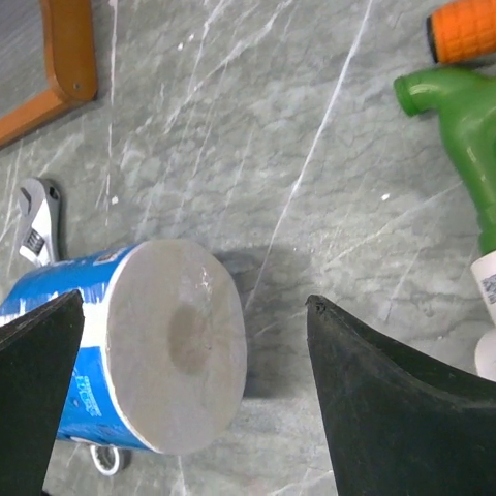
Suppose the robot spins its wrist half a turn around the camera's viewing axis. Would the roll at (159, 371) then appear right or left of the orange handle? right
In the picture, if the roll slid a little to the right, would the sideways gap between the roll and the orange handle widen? no
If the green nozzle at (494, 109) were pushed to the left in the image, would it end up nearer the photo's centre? yes
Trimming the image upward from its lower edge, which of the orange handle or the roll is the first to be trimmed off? the roll
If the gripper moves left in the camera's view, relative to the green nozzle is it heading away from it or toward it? away from it
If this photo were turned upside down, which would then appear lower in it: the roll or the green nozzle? the green nozzle
